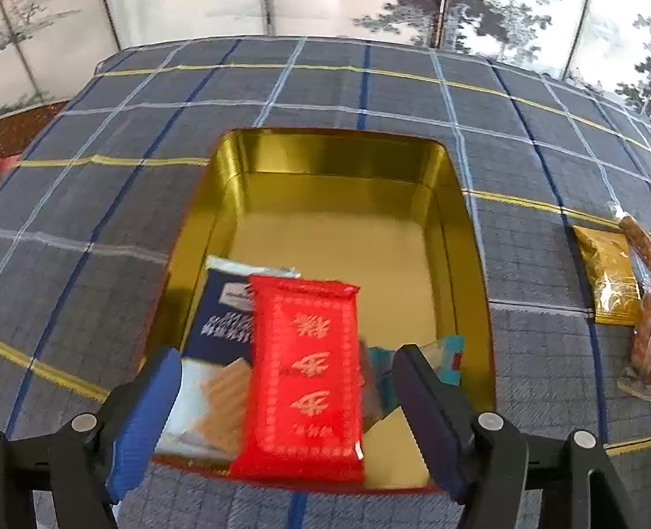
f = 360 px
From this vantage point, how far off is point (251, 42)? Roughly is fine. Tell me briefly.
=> The depth of point (251, 42) is 488 mm.
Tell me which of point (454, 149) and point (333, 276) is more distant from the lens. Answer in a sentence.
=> Of point (454, 149) and point (333, 276), the one sitting further away is point (454, 149).
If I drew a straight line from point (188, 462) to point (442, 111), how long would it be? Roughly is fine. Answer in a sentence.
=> The real-world distance between point (188, 462) and point (442, 111) is approximately 412 mm.
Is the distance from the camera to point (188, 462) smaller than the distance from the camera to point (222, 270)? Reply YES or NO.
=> YES
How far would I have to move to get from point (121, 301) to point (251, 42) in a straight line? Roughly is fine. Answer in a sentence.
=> Taking depth into account, point (121, 301) and point (251, 42) are 466 mm apart.
